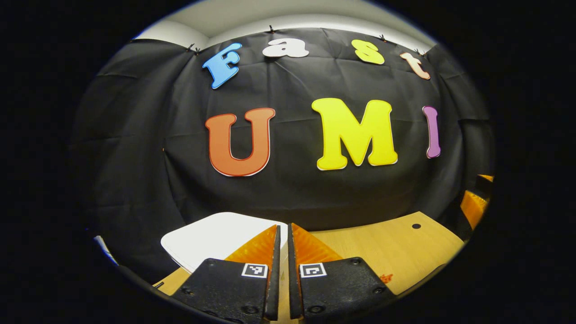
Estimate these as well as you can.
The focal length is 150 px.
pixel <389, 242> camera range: 35.9 cm
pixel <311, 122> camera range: 44.5 cm
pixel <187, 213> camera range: 54.7 cm
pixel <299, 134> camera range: 46.0 cm
